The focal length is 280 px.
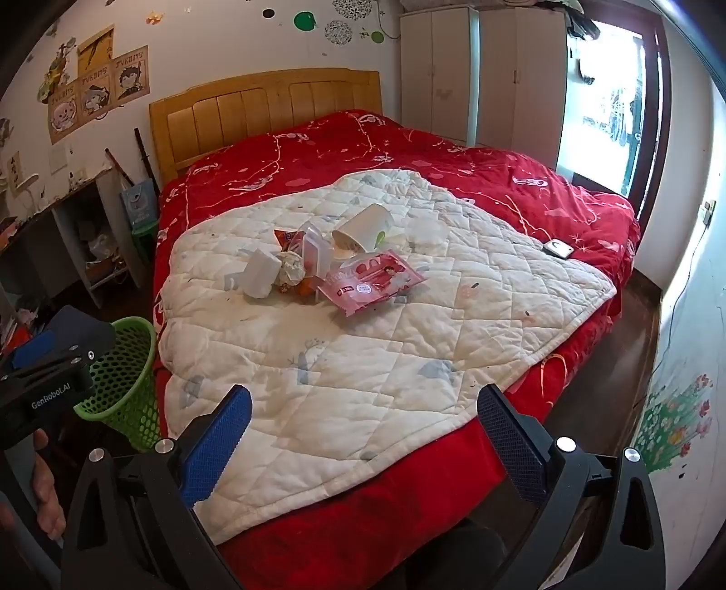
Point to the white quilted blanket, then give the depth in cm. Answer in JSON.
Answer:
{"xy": [363, 363], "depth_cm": 28.3}

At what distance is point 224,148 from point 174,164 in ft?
1.18

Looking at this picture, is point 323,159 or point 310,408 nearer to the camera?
point 310,408

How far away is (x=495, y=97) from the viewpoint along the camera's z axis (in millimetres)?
1371

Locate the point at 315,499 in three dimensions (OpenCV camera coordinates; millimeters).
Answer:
(-34, 138, 166)

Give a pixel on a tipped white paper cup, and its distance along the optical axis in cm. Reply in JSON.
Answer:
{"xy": [363, 226], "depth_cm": 42.2}

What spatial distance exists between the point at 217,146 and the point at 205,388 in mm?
1804

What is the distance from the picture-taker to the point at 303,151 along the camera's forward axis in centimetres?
132.4

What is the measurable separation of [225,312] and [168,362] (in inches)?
4.58

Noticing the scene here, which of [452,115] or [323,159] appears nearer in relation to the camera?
[323,159]

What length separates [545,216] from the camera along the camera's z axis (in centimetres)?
64.9

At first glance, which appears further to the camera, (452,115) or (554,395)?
(452,115)

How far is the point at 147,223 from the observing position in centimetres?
136.0

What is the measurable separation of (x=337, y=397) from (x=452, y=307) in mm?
186

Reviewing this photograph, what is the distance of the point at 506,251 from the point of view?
0.48 metres

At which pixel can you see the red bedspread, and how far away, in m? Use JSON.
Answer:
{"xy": [453, 154], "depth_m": 1.240}

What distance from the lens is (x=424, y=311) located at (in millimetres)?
340

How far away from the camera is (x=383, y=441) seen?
204 millimetres

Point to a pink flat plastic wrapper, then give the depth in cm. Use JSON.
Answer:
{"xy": [370, 283], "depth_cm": 35.1}

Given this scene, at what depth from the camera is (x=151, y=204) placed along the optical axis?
1323 millimetres

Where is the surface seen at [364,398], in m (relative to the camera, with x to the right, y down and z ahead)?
(0.002, 0.081, 0.246)
